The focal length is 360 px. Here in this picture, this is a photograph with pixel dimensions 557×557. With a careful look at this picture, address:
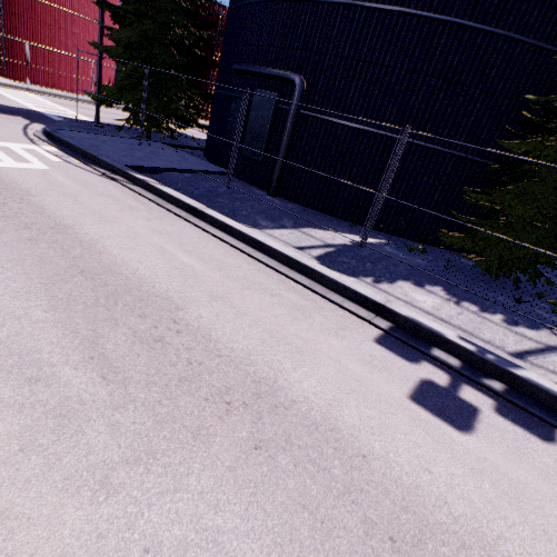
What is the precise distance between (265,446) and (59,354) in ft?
7.62

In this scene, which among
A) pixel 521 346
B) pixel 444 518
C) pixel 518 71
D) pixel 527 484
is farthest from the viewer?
pixel 518 71

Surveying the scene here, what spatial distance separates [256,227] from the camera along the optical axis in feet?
33.7

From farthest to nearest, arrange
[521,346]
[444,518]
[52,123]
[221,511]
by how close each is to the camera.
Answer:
[52,123] → [521,346] → [444,518] → [221,511]

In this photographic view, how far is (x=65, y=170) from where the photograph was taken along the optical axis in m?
9.64

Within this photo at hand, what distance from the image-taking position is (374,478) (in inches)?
131

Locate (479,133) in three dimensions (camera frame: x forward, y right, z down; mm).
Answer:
(11177, 6028, -4345)

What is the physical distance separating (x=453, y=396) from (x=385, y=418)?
4.52 feet

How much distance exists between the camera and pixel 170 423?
3.22m

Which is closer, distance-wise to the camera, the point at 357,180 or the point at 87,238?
the point at 87,238

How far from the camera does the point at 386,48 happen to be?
10.8 meters

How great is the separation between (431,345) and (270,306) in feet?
8.91

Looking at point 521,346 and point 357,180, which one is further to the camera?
point 357,180

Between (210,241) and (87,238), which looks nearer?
(87,238)

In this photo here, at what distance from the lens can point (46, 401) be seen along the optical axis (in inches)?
120

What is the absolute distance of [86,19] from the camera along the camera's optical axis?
3055 centimetres

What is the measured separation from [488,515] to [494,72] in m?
11.5

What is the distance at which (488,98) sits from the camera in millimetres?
10784

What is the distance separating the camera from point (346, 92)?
1149 cm

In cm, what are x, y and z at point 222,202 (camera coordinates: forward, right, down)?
(1136, -181, -241)

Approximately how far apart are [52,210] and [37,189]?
138cm

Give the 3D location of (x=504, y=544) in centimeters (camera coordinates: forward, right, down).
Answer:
(309, 192, 227)

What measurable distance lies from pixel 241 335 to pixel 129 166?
873 centimetres
